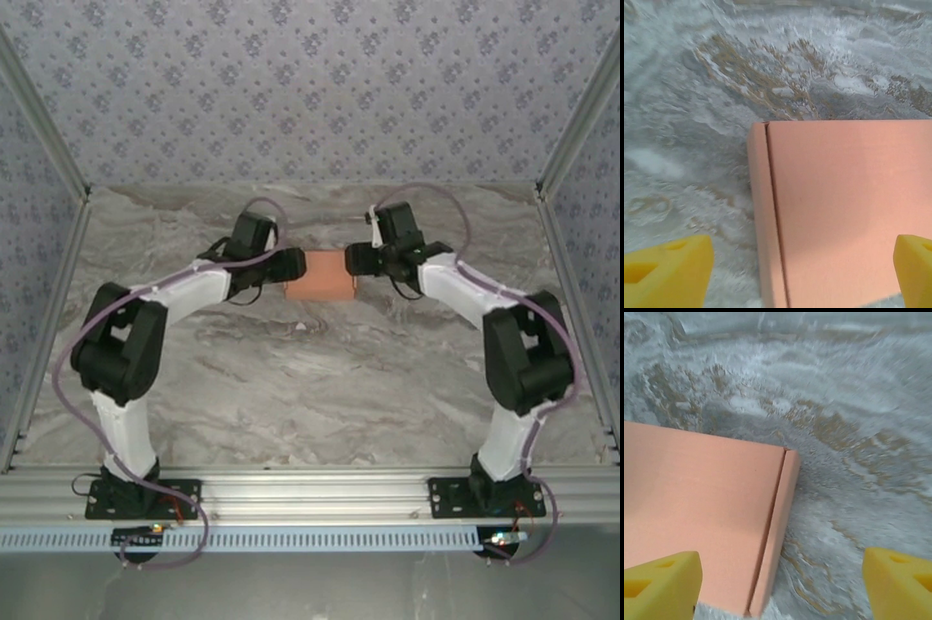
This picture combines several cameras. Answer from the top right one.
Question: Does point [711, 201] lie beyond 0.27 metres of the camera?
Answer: no

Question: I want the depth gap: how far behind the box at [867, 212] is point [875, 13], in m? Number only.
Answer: 0.093

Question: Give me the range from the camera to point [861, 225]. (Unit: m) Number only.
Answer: 0.136

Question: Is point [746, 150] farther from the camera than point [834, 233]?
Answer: yes

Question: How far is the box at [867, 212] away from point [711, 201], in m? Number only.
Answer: 0.094

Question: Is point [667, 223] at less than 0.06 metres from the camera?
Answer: no

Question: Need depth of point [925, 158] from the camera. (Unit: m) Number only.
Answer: 0.160

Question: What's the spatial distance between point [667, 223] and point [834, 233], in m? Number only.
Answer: 0.095

